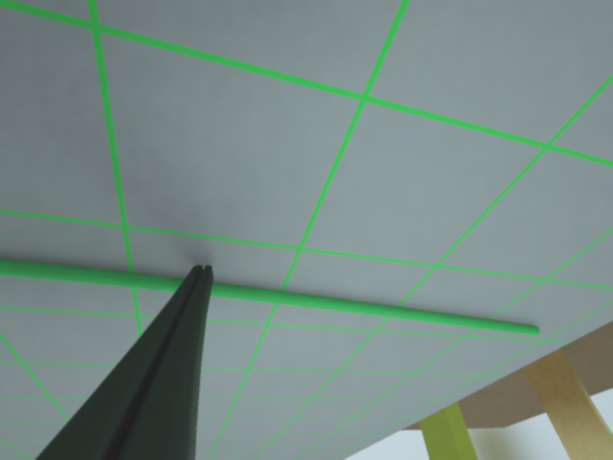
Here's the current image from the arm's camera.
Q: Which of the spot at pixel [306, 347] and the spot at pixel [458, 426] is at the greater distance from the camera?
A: spot at pixel [458, 426]
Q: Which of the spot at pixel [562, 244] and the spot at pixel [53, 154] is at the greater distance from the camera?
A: spot at pixel [562, 244]
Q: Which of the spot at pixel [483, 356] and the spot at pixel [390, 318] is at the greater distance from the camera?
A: spot at pixel [483, 356]
